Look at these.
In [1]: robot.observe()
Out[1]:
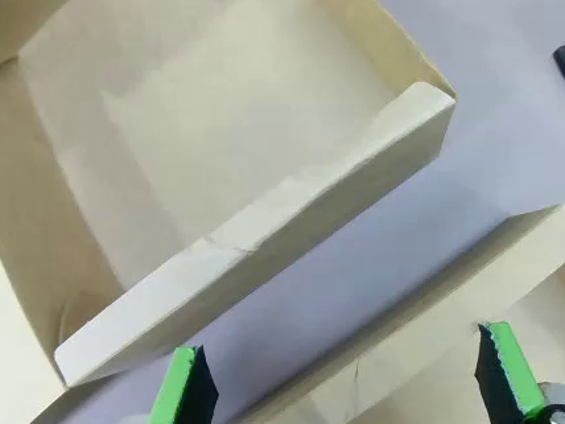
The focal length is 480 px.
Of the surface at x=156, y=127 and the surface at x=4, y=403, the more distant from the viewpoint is the surface at x=156, y=127.
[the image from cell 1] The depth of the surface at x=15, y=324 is one hundred eighty-three millimetres.
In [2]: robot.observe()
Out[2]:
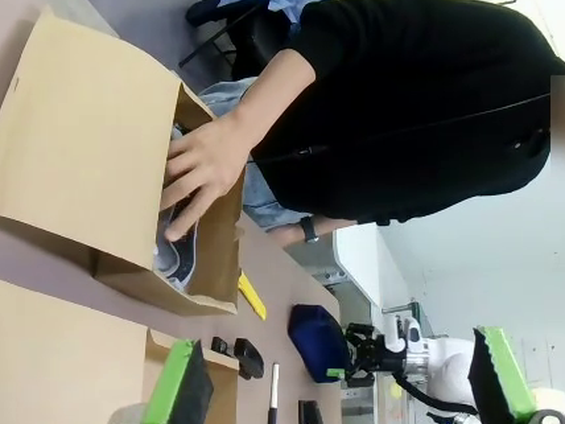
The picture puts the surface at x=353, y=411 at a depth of two thousand seventy-two millimetres.
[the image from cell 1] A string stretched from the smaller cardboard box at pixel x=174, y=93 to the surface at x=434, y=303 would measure one hundred ninety millimetres.
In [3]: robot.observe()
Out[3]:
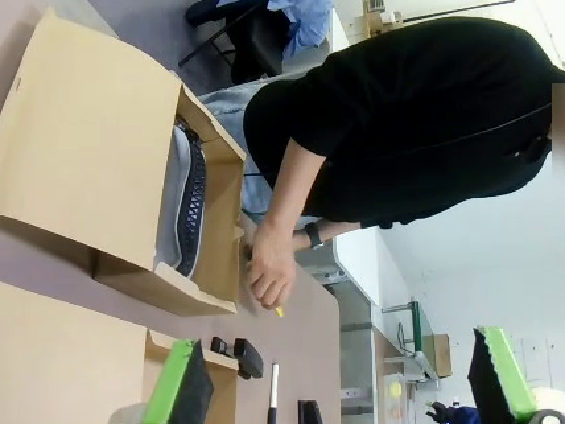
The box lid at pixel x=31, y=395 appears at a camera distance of three hundred nineteen millimetres.
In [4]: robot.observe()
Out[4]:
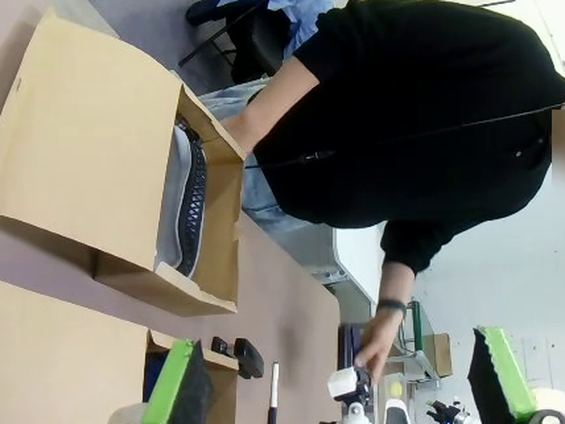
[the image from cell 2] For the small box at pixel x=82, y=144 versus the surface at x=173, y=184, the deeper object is the surface at x=173, y=184.
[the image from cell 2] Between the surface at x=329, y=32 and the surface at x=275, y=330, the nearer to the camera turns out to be the surface at x=329, y=32.
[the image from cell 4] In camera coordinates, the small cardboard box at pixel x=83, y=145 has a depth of four hundred thirty-four millimetres.
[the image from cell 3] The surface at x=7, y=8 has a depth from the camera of four hundred thirteen millimetres.
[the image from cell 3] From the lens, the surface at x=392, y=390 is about two thousand two hundred fifty-eight millimetres away.
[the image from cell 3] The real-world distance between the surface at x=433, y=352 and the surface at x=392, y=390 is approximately four hundred forty-seven millimetres.
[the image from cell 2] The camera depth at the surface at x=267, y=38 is two thousand two hundred millimetres.
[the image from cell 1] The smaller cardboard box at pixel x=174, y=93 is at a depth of two hundred sixty-three millimetres.
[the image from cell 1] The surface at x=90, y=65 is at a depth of two hundred eighty millimetres.
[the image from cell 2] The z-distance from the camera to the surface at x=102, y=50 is four hundred seventy-seven millimetres.
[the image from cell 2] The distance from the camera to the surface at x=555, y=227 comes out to three thousand four hundred twenty-eight millimetres.
